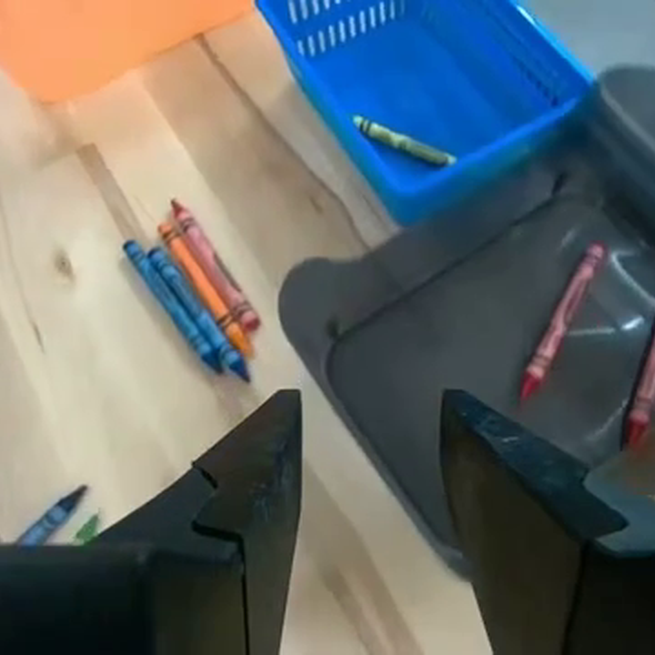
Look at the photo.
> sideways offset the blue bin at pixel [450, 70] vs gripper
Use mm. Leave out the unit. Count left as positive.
-61
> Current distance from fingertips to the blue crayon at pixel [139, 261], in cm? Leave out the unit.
24.0
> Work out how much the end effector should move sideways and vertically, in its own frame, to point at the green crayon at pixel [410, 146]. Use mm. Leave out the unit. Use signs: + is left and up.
(-34, 32)
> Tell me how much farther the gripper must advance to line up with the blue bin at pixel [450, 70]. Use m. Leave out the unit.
0.287
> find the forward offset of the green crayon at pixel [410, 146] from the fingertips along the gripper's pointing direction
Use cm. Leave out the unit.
24.5
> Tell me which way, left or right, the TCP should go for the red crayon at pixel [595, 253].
right
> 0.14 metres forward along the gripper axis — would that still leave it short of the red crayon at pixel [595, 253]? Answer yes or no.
yes
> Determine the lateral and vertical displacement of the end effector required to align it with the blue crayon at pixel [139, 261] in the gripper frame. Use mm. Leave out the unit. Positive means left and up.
(112, -24)
